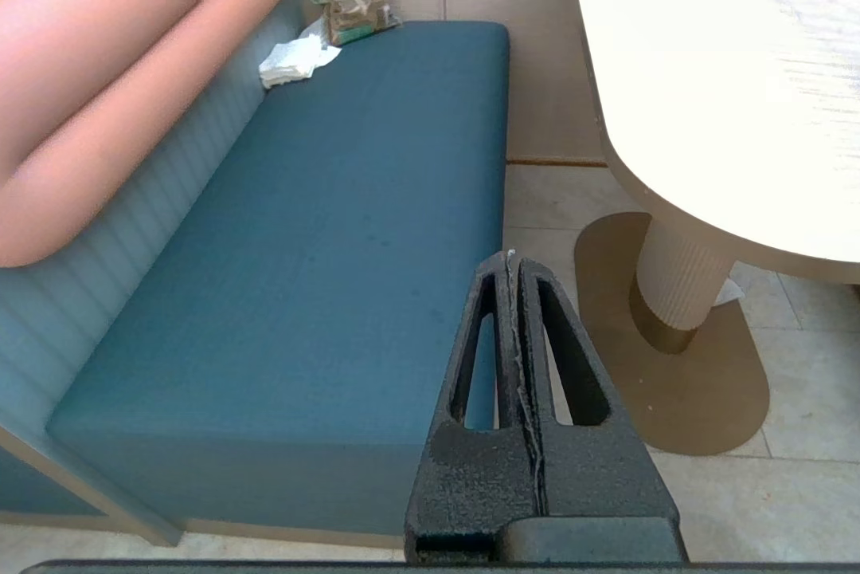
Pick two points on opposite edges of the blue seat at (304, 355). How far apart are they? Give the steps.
Physical size ≈ 115.4 cm
Endpoints: (195, 518), (507, 56)
Size in the image = √((507 − 195)² + (518 − 56)²) = 557 px
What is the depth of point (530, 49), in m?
1.499
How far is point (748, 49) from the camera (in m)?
0.558
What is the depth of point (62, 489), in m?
0.775
